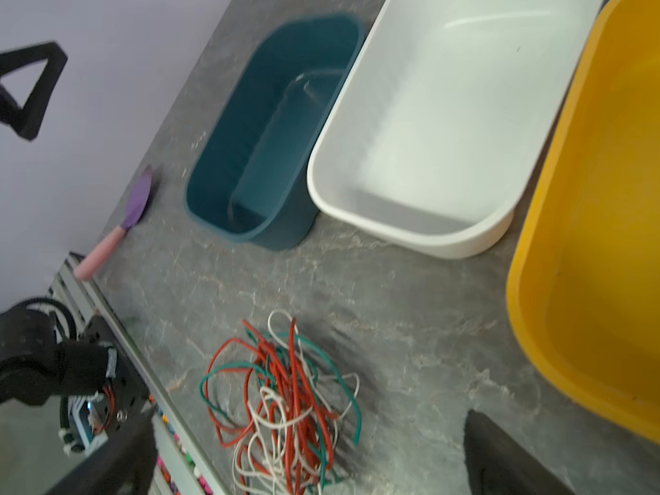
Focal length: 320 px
Input: Where along the depth axis is the point at x=642, y=67, counting from the camera?
Output: 23.4 cm
Input: How far is the point at x=51, y=452 from me, looking through this camera?
Output: 43.5 cm
Input: What depth does the camera see the point at x=399, y=290 at?
Output: 27.5 cm
Input: How far does the camera sit from the point at x=433, y=67?
Output: 32.9 cm
Input: Has the point at x=538, y=211 got more than 7.4 cm of space between it and the camera? Yes or no?
Output: Yes
Input: Pick the nearer of the point at x=541, y=15 and the point at x=101, y=338.
Output: The point at x=541, y=15
Input: Find the real distance, not the image one, between the point at x=541, y=15 and the point at x=642, y=67.
Output: 9.2 cm
